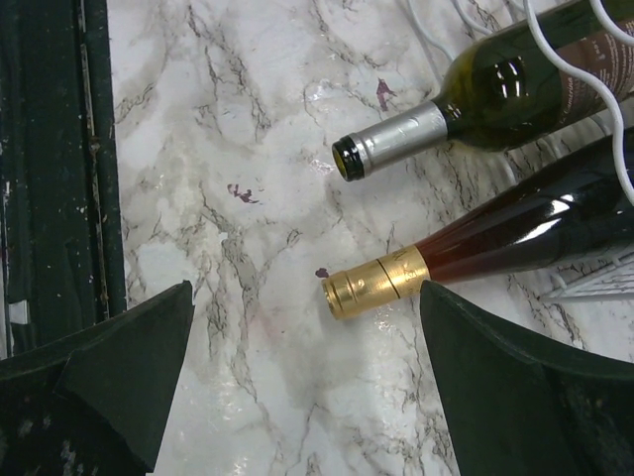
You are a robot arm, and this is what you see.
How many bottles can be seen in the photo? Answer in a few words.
Two bottles
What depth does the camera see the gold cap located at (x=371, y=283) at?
9.1 inches.
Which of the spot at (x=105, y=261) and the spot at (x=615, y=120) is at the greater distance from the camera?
The spot at (x=105, y=261).
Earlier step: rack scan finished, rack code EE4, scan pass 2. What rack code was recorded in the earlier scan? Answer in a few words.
Rack code EE4
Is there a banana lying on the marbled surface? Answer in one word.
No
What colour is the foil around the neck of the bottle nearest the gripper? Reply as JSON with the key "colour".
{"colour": "gold"}
